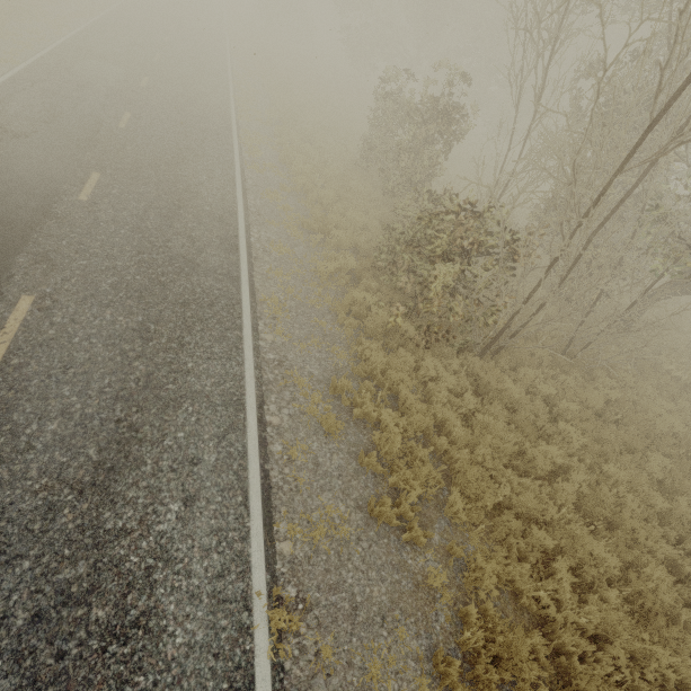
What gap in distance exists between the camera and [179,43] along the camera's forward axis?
21.9 m

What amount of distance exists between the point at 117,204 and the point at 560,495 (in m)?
11.7

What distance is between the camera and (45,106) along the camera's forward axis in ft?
36.1

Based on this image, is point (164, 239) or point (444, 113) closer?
point (164, 239)

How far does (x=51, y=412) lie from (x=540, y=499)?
8.23m

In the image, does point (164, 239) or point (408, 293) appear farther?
point (408, 293)

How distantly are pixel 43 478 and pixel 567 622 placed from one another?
24.8 ft

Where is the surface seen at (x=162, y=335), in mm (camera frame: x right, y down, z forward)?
(-3299, -190, 6508)

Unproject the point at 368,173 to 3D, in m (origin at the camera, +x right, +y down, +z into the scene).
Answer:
(1.03, -7.87, 16.31)

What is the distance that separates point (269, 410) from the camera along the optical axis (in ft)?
20.9

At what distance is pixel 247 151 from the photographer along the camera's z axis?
1387cm

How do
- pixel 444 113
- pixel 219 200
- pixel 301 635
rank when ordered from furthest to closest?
1. pixel 444 113
2. pixel 219 200
3. pixel 301 635

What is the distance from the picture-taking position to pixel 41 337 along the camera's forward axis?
18.6ft

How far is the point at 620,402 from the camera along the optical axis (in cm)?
994

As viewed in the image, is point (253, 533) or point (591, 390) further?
point (591, 390)

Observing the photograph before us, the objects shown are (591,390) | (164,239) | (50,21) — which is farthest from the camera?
(50,21)

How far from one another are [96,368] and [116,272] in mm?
2459

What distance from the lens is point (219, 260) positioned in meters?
8.57

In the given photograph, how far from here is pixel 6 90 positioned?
1101cm

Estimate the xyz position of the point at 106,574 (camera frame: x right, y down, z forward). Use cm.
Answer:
(-265, 253, 403)

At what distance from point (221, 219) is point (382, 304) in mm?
5044

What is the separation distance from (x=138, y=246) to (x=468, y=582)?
8.91 meters

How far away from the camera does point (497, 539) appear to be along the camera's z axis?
6262 mm
